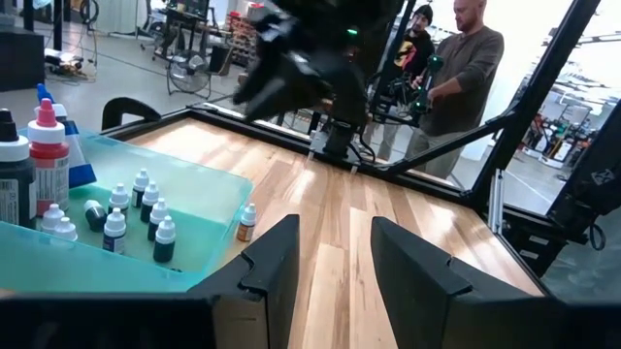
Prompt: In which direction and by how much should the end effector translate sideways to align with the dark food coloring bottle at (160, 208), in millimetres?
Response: Left by 171 mm

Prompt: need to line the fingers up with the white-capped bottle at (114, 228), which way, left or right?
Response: Left

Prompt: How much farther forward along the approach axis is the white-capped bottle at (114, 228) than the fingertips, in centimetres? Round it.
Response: Roughly 16 cm

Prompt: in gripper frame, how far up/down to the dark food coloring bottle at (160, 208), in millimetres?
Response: Down by 88 mm

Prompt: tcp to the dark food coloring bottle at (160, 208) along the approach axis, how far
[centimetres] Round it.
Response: Roughly 20 cm

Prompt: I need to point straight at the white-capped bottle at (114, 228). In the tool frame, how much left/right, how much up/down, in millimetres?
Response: Left by 198 mm and down by 90 mm

